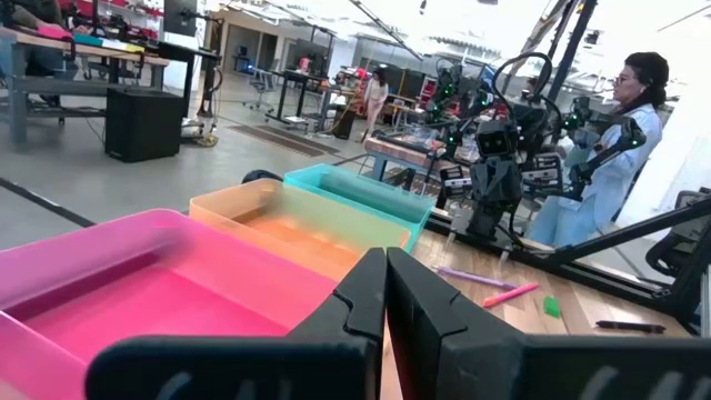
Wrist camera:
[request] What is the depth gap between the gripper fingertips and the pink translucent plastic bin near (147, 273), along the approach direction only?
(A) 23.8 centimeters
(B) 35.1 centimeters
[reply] A
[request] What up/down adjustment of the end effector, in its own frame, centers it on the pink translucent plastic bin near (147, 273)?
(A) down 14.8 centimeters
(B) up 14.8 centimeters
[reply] A
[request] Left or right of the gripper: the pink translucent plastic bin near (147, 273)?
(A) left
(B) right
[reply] A
